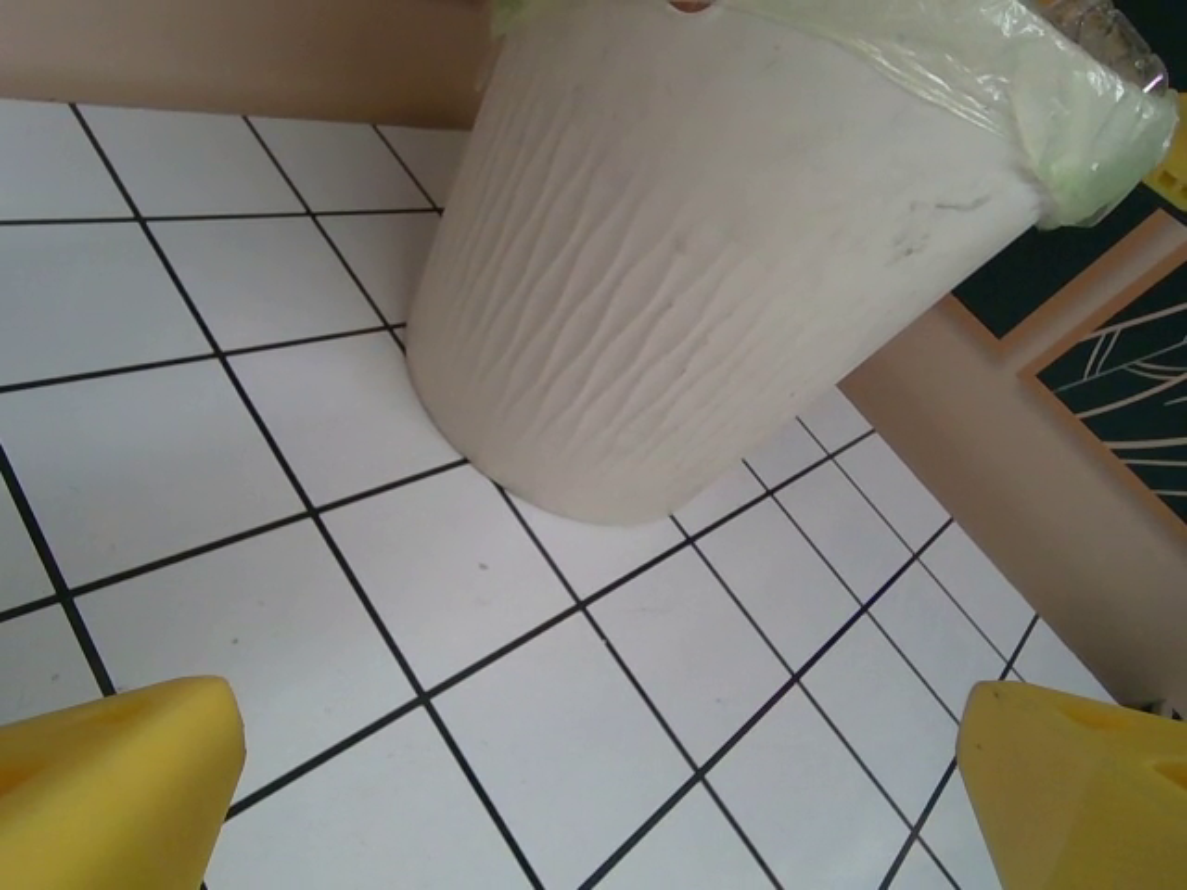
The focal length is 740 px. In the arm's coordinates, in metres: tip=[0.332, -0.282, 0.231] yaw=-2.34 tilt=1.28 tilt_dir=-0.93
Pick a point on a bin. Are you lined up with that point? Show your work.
Bin: at (707, 204)
Going straight down, the gripper lands: below the image
Error right in the image ≈ 0.051 m
Error up in the image ≈ 0.206 m
Image right, in the arm's axes = (cos(yaw), sin(yaw)) = (cos(-2.34), sin(-2.34)) = (-0.696, -0.718)
Image up, in the arm's axes = (-sin(yaw), cos(yaw)) = (0.718, -0.696)
Move = error right × image right + error up × image up = 0.051 × (-0.696, -0.718) + 0.206 × (0.718, -0.696) = (0.112, -0.180) m
New position = tip + move = (0.332, -0.282) + (0.112, -0.180) = (0.444, -0.462) m
Length of the move = √(0.112² + (-0.180)²) = 0.212 m
Lined up (within 0.02 m)? 0.212 ≥ 0.02, so no
